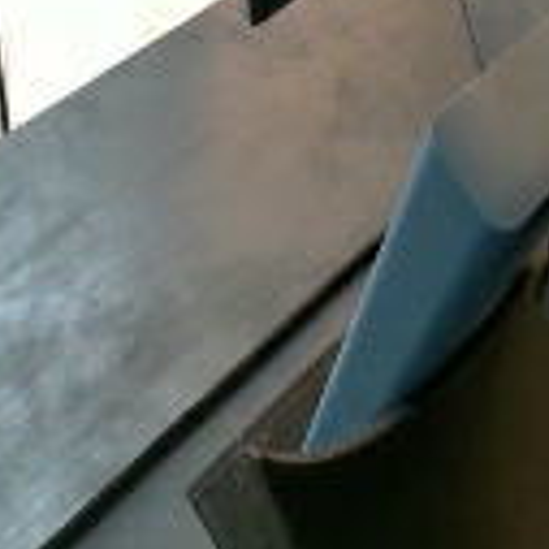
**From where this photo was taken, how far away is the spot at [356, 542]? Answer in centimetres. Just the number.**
14.7

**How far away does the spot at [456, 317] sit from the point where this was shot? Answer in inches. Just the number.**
5.1

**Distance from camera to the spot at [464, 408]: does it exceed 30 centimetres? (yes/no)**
no

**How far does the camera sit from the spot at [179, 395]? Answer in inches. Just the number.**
14.6

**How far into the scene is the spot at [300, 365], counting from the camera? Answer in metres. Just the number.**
0.361

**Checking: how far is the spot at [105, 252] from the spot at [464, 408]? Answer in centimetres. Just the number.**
29.4

